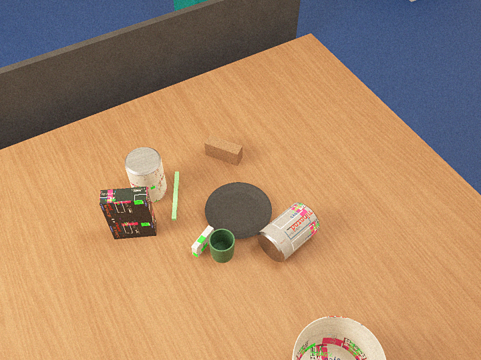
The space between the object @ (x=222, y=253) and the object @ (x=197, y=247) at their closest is 0.01m.
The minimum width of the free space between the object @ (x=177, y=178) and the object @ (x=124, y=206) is 0.03m.
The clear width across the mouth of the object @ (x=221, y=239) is 0.05m.
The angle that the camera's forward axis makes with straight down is 36 deg.
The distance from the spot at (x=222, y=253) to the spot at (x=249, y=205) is 0.15m.
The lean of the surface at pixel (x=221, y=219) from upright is 88 deg.
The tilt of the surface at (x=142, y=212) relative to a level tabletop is 90 deg.
